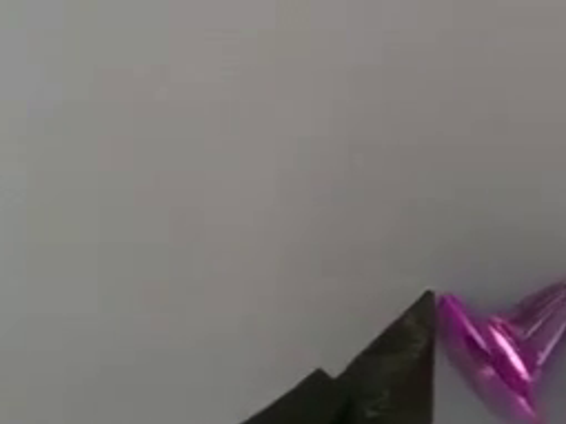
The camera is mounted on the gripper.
How far do you reckon the tiny shiny pink trinket located at (x=500, y=349) is from the spot at pixel (x=165, y=67)? [millimetres] About 64 millimetres apart.
How far does the camera sit from the tiny shiny pink trinket located at (x=500, y=349)? [millimetres] 98 millimetres.
How far away from the viewer does the spot at pixel (x=198, y=69) sit? [millimetres] Somewhere near 111 millimetres.
What's the range from the camera to the spot at pixel (x=136, y=251)? [millimetres] Depth: 111 millimetres.
